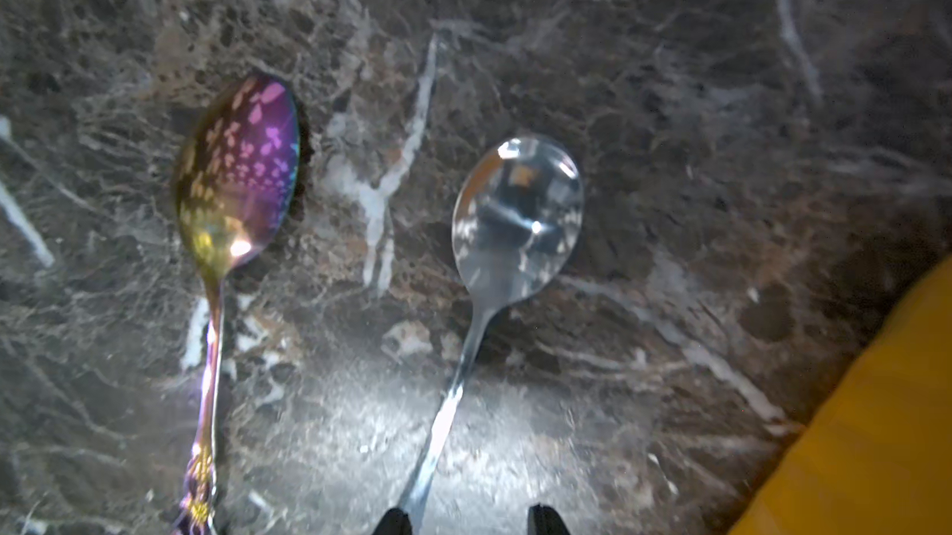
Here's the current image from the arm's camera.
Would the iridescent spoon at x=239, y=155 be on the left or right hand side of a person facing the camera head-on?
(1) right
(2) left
1
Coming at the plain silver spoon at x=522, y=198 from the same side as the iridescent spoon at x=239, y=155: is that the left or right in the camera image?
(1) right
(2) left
2
